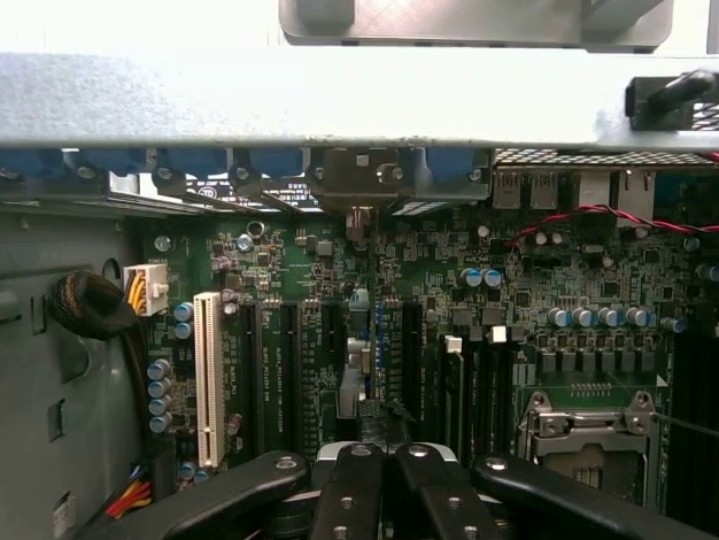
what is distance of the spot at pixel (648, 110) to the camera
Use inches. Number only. 3.1
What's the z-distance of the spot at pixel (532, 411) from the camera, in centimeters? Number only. 23.3
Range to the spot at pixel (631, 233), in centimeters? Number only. 23.0
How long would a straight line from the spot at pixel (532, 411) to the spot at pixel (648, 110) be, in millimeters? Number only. 189
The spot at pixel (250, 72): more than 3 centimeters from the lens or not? yes
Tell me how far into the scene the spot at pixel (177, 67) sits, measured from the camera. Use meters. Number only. 0.076
